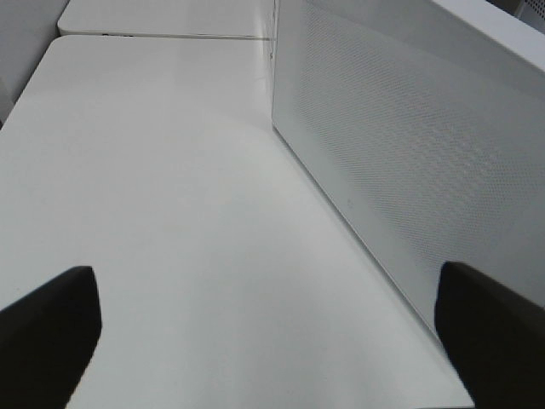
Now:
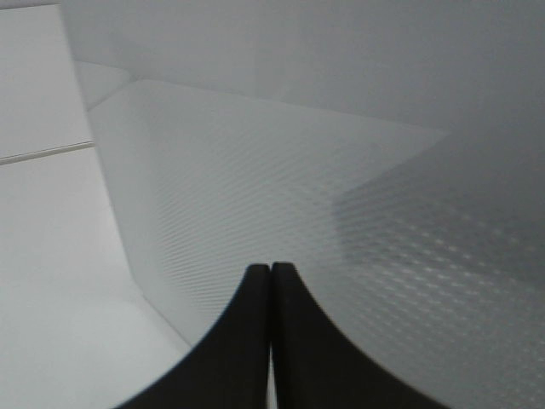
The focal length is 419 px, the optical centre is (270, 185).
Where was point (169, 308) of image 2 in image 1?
[286, 119]
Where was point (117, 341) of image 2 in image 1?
[254, 132]
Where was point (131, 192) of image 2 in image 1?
[288, 44]
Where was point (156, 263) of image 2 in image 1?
[288, 89]
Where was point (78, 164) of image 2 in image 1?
[239, 33]
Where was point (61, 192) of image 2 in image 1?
[228, 49]
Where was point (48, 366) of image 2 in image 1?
[218, 133]
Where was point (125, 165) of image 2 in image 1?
[290, 28]
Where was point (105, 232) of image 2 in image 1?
[252, 78]
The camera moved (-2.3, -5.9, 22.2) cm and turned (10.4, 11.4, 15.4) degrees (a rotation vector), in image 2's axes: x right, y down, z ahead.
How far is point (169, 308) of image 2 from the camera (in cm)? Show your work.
Match in image 1: (286, 119)
Lens distortion: small
With the camera's turn undone = (286, 119) rotated by (-10.4, -11.4, -15.4) degrees = (195, 204)
Parallax in y = 204 - 308 = -104 px
Pixels from centre = 204 - 185 = 19 px
Depth = (focal length * move down - pixels from centre * move ahead) / parallax = (419 * (-5.9) - 19 * 22.2) / (-104) = (-2472.1 - 421.8) / (-104) = -2893.9 / (-104) = 27.8 cm
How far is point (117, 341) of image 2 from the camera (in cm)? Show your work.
Match in image 1: (254, 132)
Lens distortion: small
With the camera's turn undone = (254, 132) rotated by (-10.4, -11.4, -15.4) degrees = (166, 225)
Parallax in y = 225 - 341 = -116 px
Pixels from centre = 225 - 185 = 40 px
Depth = (focal length * move down - pixels from centre * move ahead) / parallax = (419 * (-5.9) - 40 * 22.2) / (-116) = (-2472.1 - 888) / (-116) = -3360.1 / (-116) = 29.0 cm
